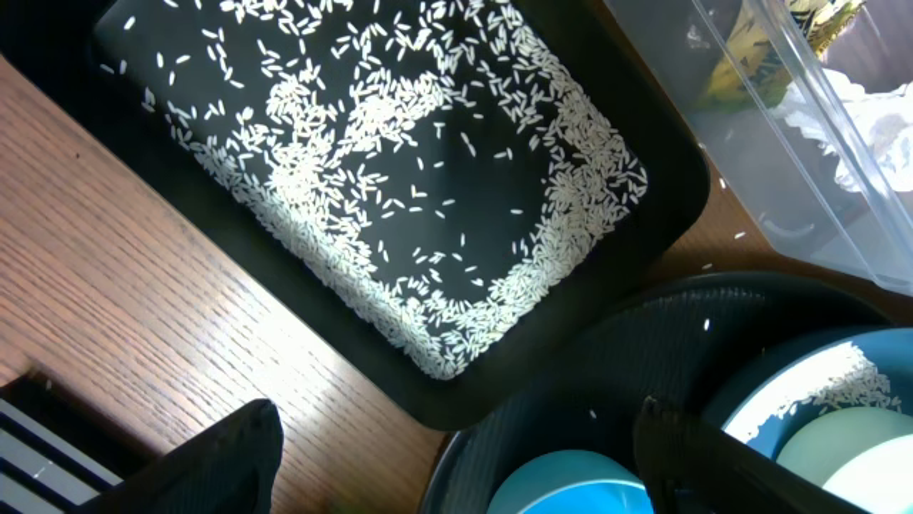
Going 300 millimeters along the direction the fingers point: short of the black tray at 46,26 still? No.
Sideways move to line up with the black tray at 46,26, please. 176 millimeters to the left.
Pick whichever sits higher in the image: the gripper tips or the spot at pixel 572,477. The gripper tips.
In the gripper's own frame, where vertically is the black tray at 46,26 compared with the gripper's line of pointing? 74 millimeters up.
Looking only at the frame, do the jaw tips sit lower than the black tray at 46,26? Yes.
